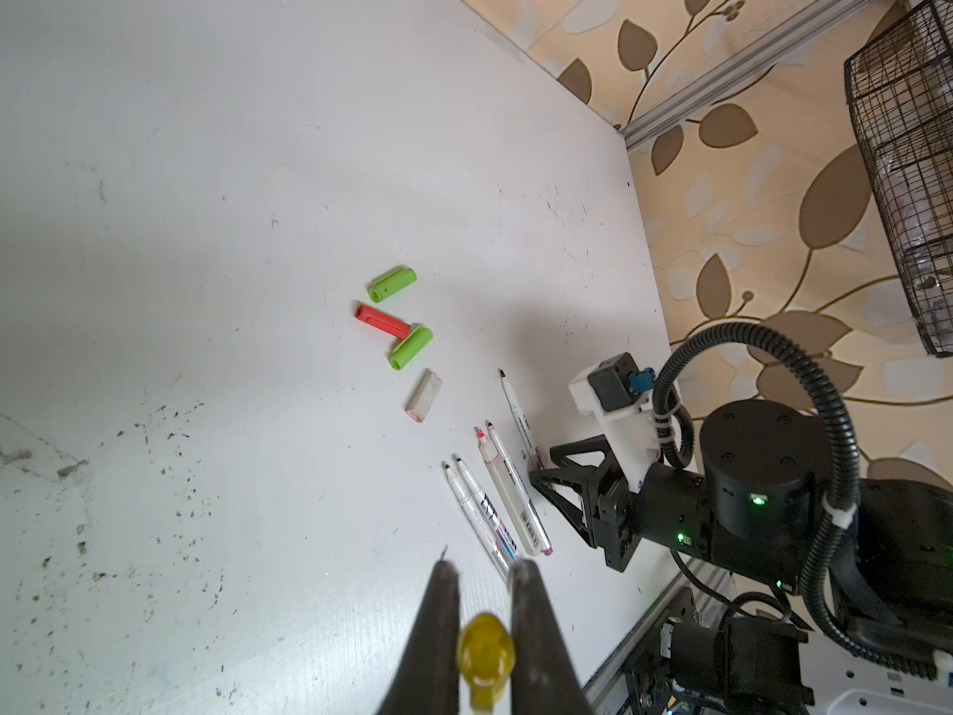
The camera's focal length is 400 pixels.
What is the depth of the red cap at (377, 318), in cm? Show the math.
Real size ≈ 3.9 cm
Edges: (358, 310), (409, 334)
Size in the image = sqrt((409 - 358)^2 + (334 - 310)^2) = 56 px
Depth = focal length * real size / size in the image = 400 * 3.9 / 56 = 27.9 cm
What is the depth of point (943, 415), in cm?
52.5
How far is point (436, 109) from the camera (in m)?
0.390
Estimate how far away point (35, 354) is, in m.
0.169
